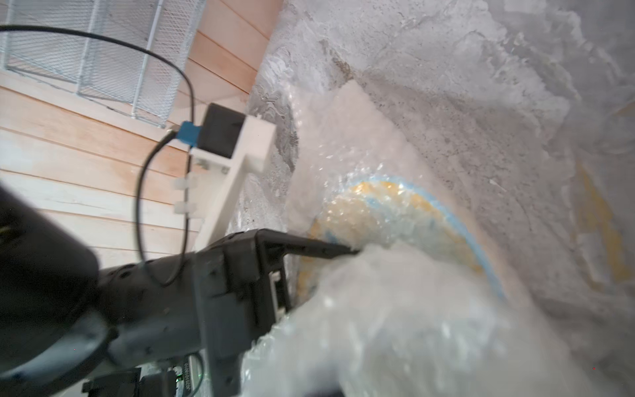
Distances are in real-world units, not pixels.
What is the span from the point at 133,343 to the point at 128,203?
50.5 cm

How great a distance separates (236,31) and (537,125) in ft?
1.738

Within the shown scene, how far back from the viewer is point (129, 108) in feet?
1.349

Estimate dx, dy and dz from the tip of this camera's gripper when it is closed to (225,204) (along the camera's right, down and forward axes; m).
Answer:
(-0.046, -0.046, 0.032)

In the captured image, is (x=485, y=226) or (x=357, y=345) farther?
(x=485, y=226)

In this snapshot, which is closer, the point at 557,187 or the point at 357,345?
the point at 357,345

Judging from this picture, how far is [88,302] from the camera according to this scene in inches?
4.39

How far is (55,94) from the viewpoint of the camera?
0.379m

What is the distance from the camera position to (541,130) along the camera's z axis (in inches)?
4.46

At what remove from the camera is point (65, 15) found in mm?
327

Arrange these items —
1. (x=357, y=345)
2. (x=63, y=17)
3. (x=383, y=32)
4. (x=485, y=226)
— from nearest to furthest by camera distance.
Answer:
1. (x=357, y=345)
2. (x=485, y=226)
3. (x=383, y=32)
4. (x=63, y=17)

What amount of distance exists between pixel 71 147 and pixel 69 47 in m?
0.171

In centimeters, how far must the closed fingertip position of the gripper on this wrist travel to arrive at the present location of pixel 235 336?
3.2

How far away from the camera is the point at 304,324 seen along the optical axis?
81mm

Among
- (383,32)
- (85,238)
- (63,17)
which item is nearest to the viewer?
(383,32)

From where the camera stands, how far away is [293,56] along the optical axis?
0.352 meters

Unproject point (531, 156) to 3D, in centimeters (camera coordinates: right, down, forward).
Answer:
(11.7, -1.9, 11.4)

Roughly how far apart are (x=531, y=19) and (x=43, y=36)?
0.564 m

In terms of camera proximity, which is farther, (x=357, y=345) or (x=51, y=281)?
(x=51, y=281)

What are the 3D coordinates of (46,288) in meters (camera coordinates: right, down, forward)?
(-0.109, 0.037, 0.094)

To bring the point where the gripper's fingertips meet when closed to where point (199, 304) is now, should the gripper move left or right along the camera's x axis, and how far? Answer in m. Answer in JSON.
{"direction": "left", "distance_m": 0.046}

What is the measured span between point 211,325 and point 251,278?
2.4 centimetres

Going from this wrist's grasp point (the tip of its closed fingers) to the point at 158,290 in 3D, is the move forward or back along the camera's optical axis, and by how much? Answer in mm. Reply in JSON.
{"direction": "forward", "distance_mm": 24}

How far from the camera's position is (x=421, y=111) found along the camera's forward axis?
0.545ft

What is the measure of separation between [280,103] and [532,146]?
12.14 inches

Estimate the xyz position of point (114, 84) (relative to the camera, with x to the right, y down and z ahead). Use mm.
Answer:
(-326, -179, 381)

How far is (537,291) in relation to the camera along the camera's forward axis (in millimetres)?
103
